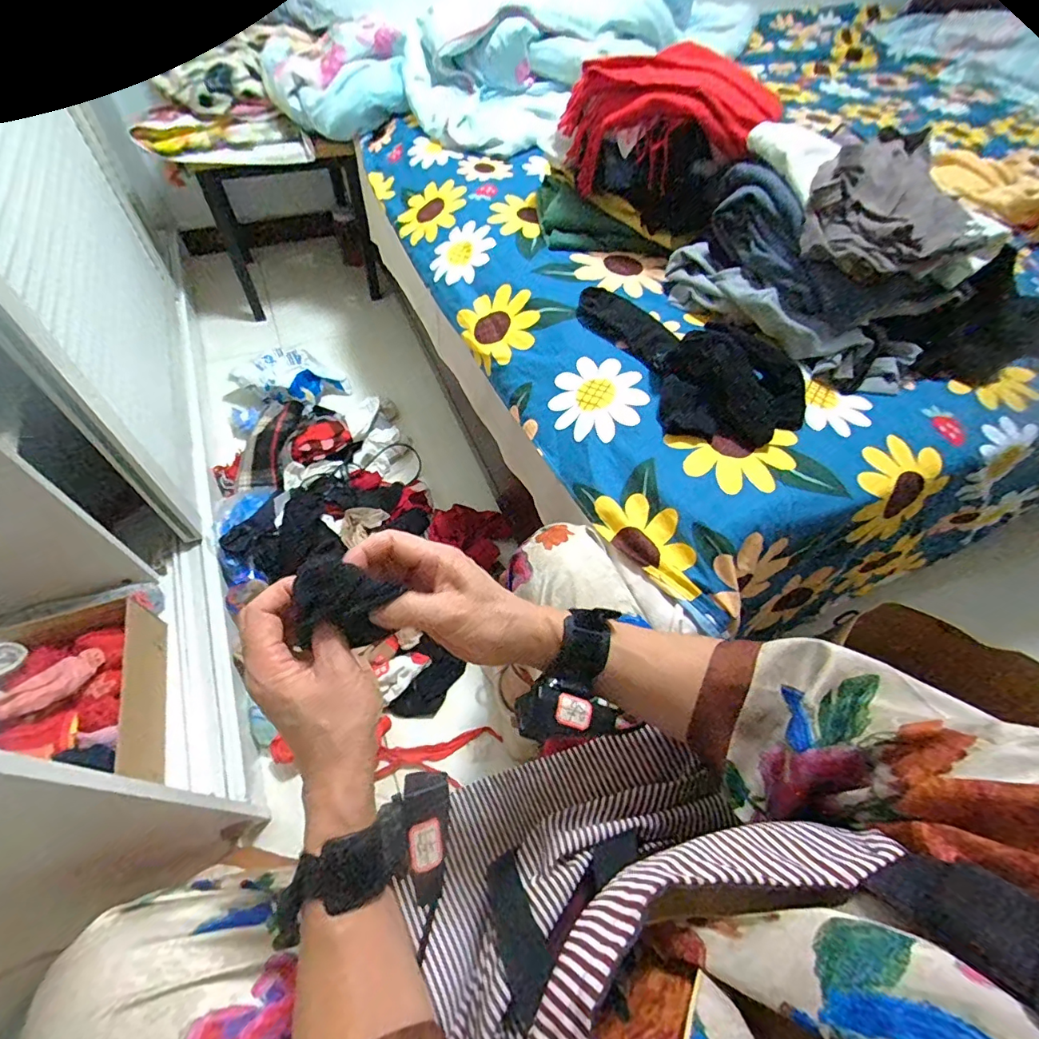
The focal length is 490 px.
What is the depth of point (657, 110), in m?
0.67
